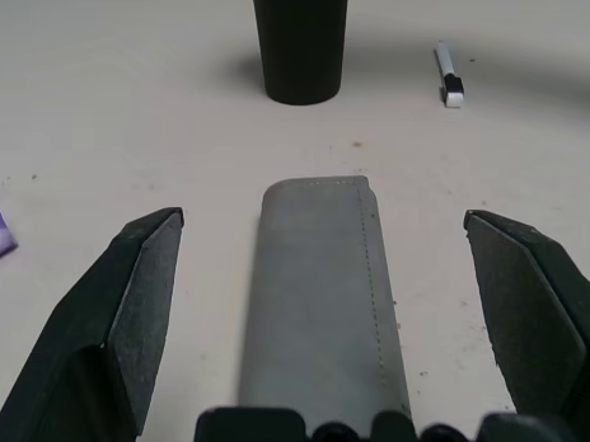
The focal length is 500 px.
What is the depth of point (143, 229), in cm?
10.4
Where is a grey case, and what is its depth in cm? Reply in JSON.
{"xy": [322, 358], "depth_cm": 17.3}
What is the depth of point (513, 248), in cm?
9.7
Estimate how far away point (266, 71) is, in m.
0.38
